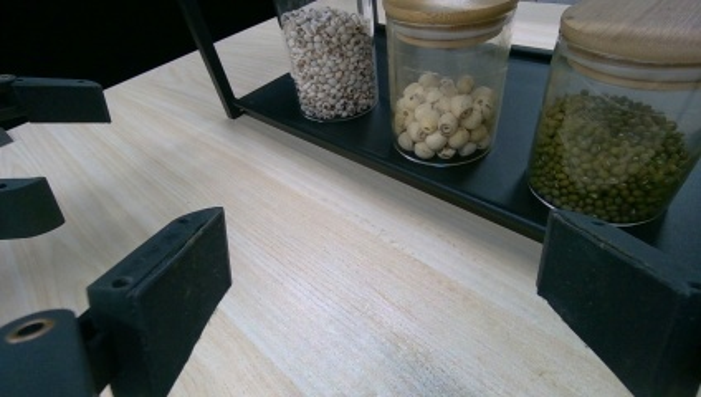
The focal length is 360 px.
Looking at the green-bean jar at (614, 116) and the spot at (172, 339), the camera sits closer to the spot at (172, 339).
Comparing how far the spot at (395, 214) and the spot at (225, 186) are from the camera, the nearer is the spot at (395, 214).
Depth-wise, of the spot at (197, 28) and the spot at (462, 86), the nearer is the spot at (462, 86).
The distance from the camera to the spot at (377, 298) is 18cm.
The real-world distance between the spot at (172, 339) and the green-bean jar at (614, 116) is approximately 18cm.
From the look of it, the spot at (420, 123) is 22cm from the camera.
The vector from the spot at (377, 298) to the spot at (462, 86) has a length of 13cm.
